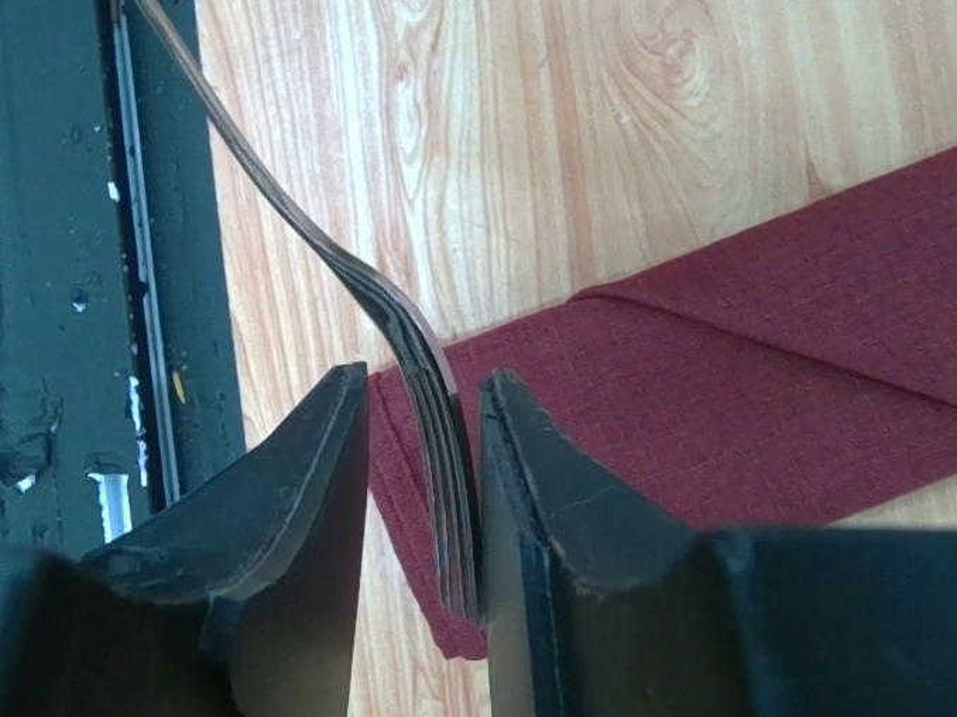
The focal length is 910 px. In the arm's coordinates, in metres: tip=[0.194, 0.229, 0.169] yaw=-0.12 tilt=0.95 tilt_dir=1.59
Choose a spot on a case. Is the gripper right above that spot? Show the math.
Case: at (925, 292)
Going straight down, the gripper lands at: (513, 365)
Offset right in the picture ≈ 0.117 m
Offset up in the picture ≈ 0.020 m
Picture right, in the arm's axes = (cos(yaw), sin(yaw)) = (cos(-0.12), sin(-0.12)) = (0.993, -0.120)
Picture up, in the arm's axes = (-sin(yaw), cos(yaw)) = (0.120, 0.993)
Move = offset right * picture right + offset up * picture up = 0.117 * (0.993, -0.120) + 0.020 * (0.120, 0.993) = (0.119, 0.006) m
New position = tip + move = (0.194, 0.229) + (0.119, 0.006) = (0.313, 0.235) m
Length of the move = sqrt(0.119^2 + 0.006^2) = 0.119 m
Lined up (within 0.02 m)? 0.119 >= 0.02, so no
